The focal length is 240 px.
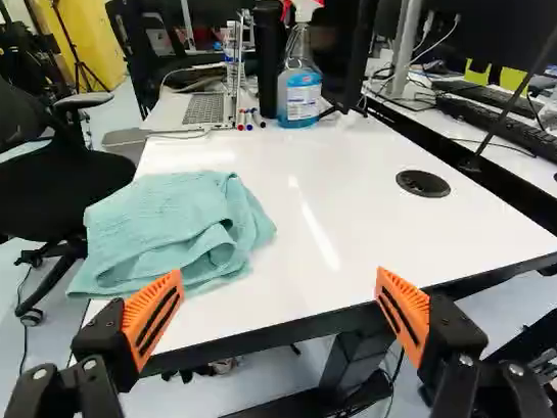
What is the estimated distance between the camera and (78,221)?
0.764 meters

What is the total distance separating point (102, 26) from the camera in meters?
3.961

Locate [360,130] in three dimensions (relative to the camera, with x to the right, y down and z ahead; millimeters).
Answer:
(208, -199, 635)

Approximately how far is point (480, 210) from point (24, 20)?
4.914 meters

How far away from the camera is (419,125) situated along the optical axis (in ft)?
2.134

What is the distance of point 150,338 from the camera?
0.135 metres

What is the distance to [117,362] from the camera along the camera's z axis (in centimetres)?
10.9

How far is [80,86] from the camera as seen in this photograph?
3779mm

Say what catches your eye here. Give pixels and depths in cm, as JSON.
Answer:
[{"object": "single green towel", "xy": [173, 224], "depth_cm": 29.1}]

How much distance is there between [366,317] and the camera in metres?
0.263

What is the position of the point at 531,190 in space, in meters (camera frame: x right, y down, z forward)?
(0.450, -0.033, 0.428)

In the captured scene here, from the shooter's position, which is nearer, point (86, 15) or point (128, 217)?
point (128, 217)

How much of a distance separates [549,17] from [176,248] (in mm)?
757

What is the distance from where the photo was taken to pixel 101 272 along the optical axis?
0.250 metres

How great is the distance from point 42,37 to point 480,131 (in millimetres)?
4741

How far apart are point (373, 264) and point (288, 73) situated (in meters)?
0.486

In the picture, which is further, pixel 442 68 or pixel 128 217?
pixel 442 68

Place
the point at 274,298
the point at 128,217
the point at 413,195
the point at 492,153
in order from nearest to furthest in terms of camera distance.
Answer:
1. the point at 274,298
2. the point at 128,217
3. the point at 413,195
4. the point at 492,153
